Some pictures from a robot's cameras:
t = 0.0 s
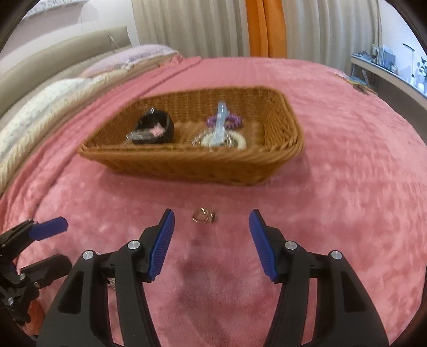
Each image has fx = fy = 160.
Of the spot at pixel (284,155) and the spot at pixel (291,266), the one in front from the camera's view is the spot at pixel (291,266).
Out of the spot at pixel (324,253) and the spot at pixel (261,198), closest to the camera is the spot at pixel (324,253).
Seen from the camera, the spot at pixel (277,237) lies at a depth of 3.3 inches.
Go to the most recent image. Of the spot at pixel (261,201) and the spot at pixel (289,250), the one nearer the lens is the spot at pixel (289,250).
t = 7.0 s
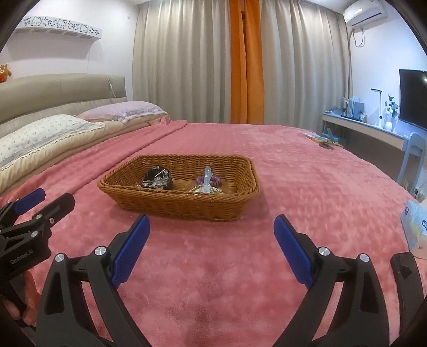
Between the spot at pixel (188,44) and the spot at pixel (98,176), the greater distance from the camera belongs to the spot at pixel (188,44).
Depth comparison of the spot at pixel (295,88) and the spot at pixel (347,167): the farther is the spot at pixel (295,88).
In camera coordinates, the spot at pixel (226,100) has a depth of 73.5 inches.
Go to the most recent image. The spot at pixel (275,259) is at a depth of 7.1 inches.
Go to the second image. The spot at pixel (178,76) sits 71.0 inches from the camera.
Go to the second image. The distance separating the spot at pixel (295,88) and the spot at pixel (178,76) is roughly 59.3 inches.
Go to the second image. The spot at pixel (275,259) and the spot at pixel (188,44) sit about 90.1 inches from each other.
